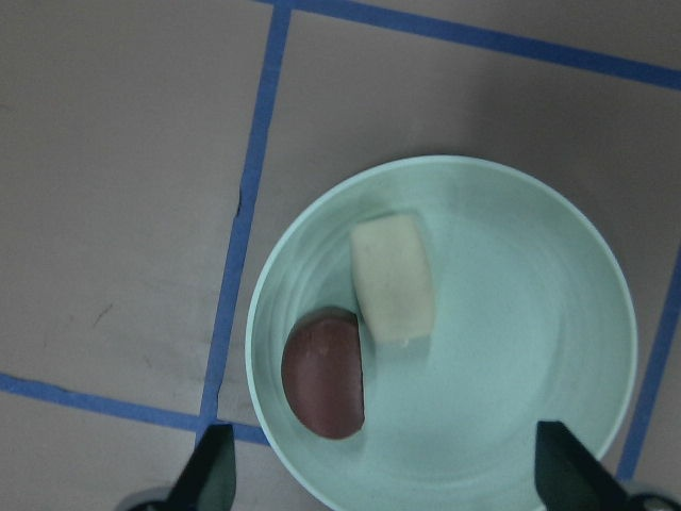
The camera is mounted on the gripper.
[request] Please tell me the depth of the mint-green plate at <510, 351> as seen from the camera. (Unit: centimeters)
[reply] About 27.2 centimeters.
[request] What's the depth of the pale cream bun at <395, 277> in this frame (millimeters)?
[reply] About 260 millimeters.
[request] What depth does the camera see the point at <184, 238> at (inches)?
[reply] About 10.8 inches.
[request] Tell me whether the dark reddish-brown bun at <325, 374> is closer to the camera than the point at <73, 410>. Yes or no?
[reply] Yes.
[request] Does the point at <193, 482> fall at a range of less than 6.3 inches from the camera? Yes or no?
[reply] Yes.
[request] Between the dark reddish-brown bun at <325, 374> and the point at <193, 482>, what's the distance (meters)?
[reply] About 0.124 meters.
